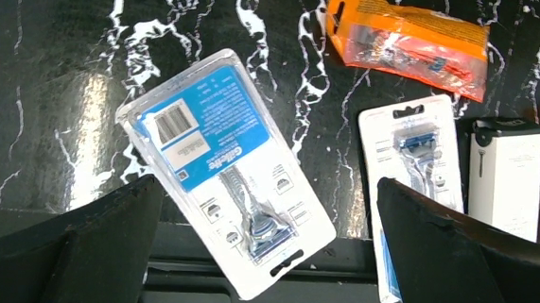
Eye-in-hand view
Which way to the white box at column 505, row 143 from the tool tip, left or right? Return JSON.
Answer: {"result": "right"}
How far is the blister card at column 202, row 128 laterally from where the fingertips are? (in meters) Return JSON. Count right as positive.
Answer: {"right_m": -0.055}
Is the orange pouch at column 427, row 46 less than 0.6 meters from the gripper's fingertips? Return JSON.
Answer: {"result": true}
